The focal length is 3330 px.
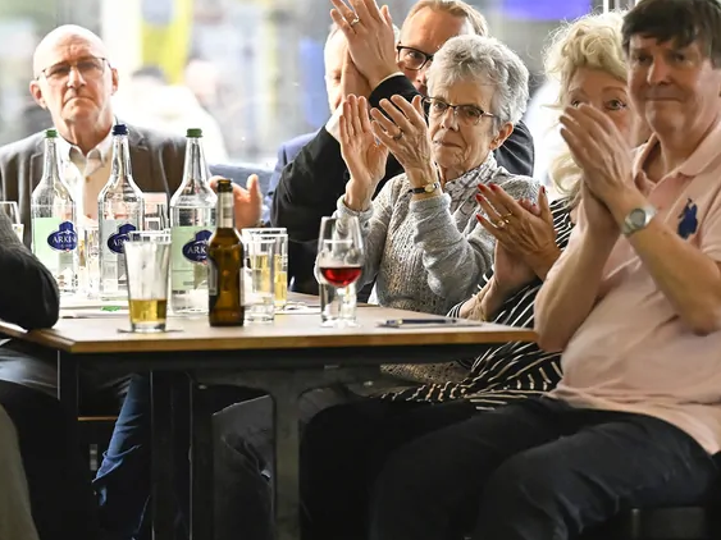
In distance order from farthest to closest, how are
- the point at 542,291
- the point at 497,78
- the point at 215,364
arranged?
the point at 497,78 > the point at 542,291 > the point at 215,364

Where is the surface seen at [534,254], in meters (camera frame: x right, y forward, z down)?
(0.31, 6.03, -0.03)

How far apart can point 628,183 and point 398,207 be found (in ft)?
5.21

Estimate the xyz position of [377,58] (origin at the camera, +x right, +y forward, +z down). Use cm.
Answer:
(4, 779, -50)

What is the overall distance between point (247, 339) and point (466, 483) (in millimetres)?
666

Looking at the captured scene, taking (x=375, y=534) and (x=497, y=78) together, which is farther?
(x=497, y=78)

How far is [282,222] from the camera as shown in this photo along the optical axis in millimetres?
8031

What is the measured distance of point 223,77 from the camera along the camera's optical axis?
36.1ft

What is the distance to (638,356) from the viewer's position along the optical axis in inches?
212

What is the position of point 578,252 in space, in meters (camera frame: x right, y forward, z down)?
(0.36, 5.52, -0.03)

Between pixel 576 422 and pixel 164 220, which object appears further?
pixel 164 220

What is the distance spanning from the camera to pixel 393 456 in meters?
5.49

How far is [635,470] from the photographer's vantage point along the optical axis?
502 cm

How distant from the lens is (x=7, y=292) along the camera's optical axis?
5345 mm

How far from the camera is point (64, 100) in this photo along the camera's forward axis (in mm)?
8940

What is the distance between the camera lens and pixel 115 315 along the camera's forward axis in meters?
6.01

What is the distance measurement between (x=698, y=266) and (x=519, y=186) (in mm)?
1575

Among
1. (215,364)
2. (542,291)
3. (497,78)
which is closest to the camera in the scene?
(215,364)

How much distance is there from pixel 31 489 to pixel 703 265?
1510 millimetres

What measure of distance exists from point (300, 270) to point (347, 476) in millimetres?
2031

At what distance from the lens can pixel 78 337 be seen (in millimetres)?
4889

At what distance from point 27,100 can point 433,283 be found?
180 inches

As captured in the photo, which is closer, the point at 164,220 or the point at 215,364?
the point at 215,364
